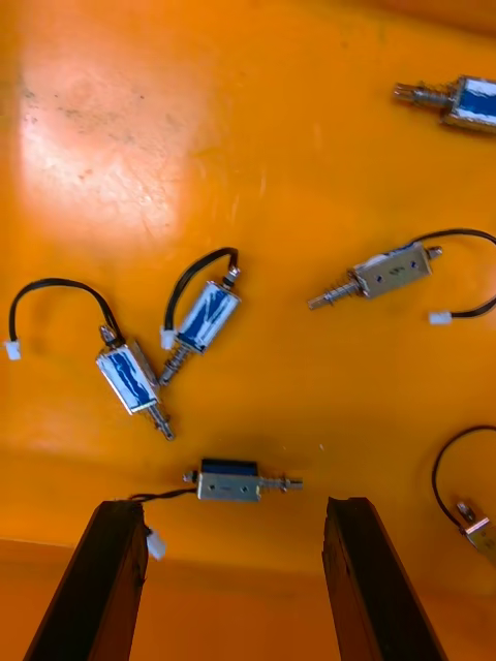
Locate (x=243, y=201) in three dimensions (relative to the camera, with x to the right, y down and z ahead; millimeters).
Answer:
(2, -51, 174)

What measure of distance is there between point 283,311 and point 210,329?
0.037 metres

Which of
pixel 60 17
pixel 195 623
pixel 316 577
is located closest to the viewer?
pixel 60 17

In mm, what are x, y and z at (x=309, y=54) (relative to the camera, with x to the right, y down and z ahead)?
(29, -108, 163)

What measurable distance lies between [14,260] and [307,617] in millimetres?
216

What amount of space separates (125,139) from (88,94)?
0.072 ft

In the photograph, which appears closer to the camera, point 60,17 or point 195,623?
point 60,17

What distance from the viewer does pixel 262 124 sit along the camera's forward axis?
0.167 m

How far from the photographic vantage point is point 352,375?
0.634 feet

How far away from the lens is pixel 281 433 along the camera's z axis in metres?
0.198

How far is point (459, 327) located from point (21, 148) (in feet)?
0.684

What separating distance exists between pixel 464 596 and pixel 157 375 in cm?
21.2

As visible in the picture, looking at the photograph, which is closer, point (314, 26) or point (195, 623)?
point (314, 26)

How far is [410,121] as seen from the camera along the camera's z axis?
0.170 m

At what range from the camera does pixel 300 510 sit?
20.8 cm

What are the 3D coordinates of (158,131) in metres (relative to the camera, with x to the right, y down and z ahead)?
(-0.033, -0.077, 0.166)

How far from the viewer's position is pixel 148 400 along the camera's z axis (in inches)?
6.94

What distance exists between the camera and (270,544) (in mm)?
212

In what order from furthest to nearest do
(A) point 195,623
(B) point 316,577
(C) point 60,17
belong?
(B) point 316,577
(A) point 195,623
(C) point 60,17

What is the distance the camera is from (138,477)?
0.199 metres

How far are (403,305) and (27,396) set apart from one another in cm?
17.9

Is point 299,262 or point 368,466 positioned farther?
point 368,466

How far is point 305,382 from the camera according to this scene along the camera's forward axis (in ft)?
0.633
